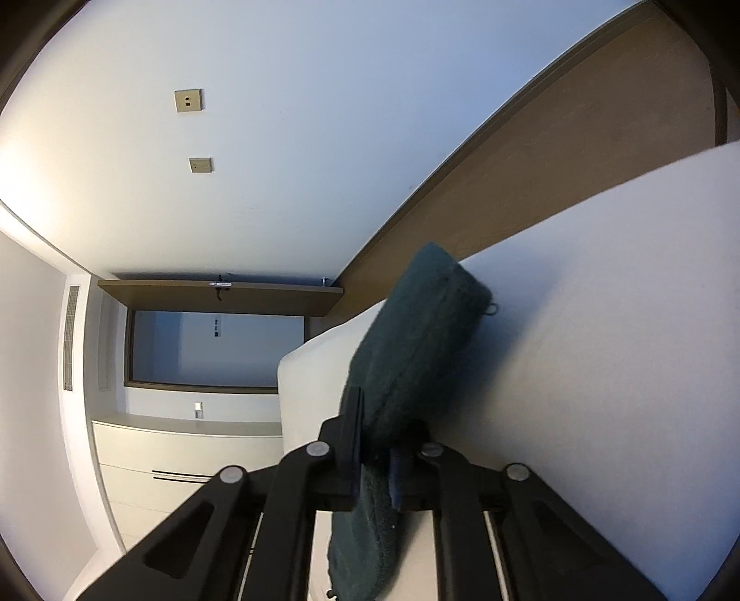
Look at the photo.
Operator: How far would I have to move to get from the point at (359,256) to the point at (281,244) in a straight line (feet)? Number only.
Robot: 1.9
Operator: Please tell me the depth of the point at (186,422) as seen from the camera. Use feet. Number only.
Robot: 7.3
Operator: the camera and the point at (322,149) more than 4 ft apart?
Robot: no
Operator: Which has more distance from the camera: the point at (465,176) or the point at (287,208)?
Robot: point at (287,208)
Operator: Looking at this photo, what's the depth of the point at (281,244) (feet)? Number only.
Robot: 5.4
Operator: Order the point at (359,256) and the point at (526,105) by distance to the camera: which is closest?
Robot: point at (526,105)
